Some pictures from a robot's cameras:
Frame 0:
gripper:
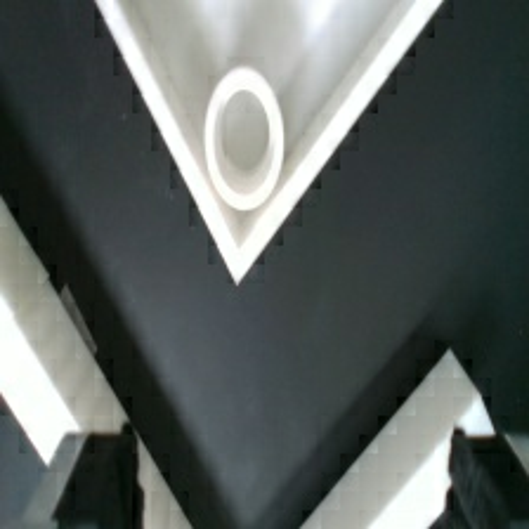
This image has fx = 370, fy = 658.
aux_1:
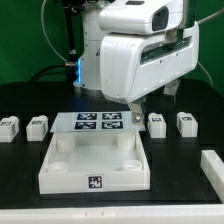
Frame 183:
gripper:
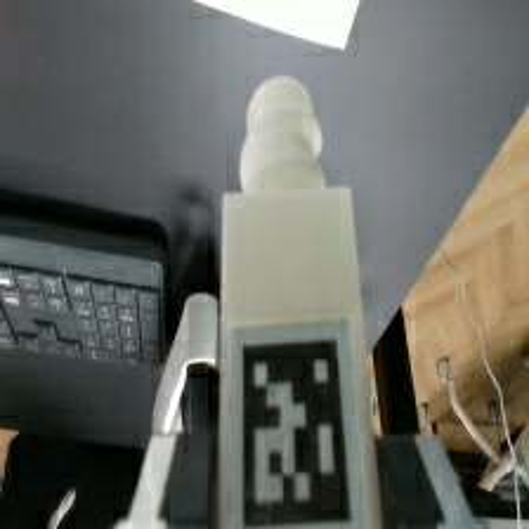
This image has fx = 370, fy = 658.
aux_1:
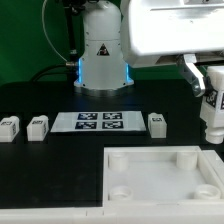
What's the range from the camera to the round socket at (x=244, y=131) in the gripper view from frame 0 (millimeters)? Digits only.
179
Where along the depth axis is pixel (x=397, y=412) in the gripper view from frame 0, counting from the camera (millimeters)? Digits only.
203
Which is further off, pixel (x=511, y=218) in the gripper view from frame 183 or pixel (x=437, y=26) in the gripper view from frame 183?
pixel (x=511, y=218) in the gripper view from frame 183
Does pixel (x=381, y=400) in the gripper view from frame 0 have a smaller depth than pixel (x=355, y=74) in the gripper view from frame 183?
Yep.
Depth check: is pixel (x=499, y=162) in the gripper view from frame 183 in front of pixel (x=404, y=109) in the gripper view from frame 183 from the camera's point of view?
Nope.
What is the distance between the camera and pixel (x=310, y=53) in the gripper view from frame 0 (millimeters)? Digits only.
174
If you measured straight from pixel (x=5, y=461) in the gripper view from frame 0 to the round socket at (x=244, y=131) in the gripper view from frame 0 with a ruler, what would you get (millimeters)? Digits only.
167
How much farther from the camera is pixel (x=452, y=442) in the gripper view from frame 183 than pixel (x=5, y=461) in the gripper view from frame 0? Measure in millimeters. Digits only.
2674
